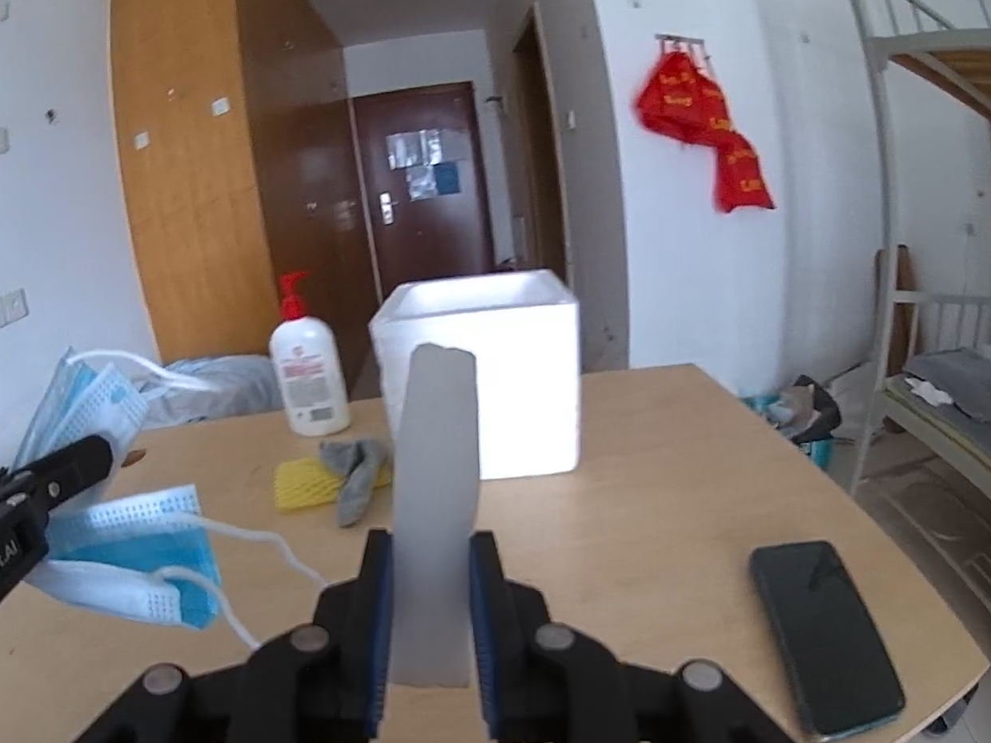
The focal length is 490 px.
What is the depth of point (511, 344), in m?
0.388
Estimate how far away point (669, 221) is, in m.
1.436
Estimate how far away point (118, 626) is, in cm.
31.1
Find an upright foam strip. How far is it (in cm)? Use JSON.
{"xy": [435, 505], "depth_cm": 11.8}
